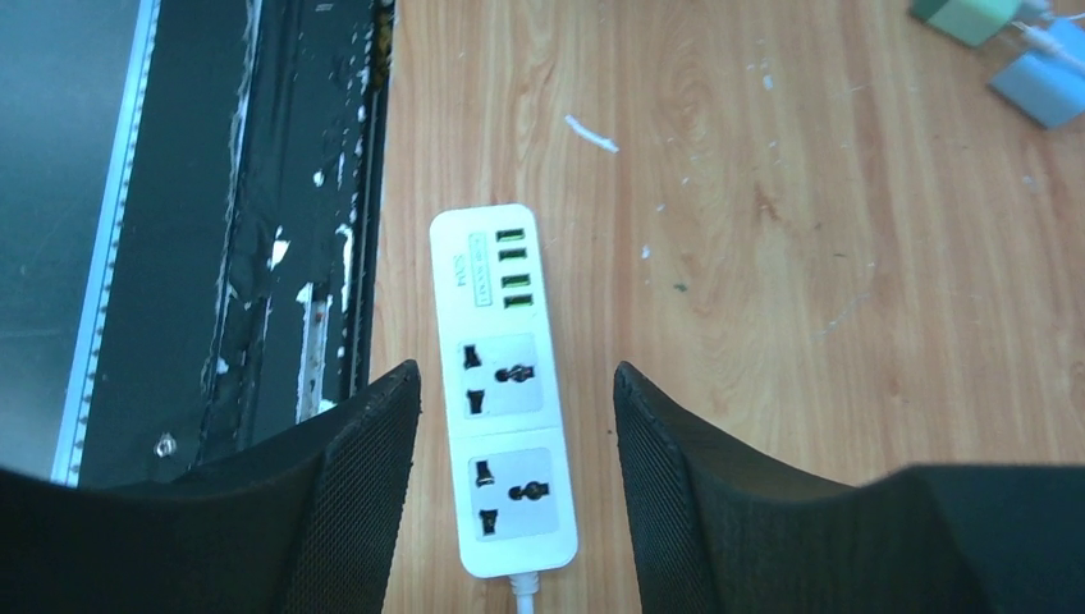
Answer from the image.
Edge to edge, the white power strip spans 1.9 inches.
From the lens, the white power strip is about 9.3 inches away.
